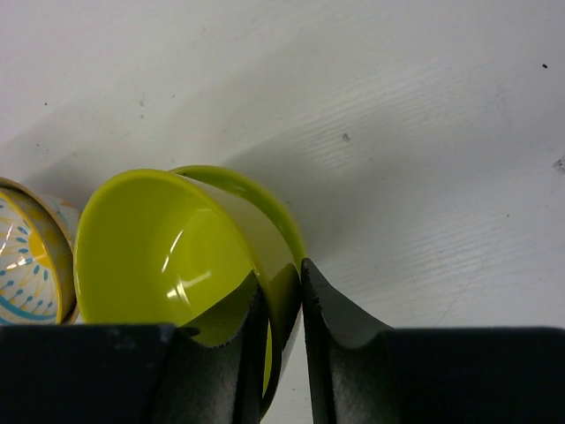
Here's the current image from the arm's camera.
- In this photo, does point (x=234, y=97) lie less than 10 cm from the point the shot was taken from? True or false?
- False.
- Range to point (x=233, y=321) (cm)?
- 8.4 cm.
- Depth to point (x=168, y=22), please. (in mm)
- 222 mm.
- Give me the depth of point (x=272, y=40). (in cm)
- 20.9 cm.
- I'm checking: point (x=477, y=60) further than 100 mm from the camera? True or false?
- True.
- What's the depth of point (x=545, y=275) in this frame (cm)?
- 20.0 cm.
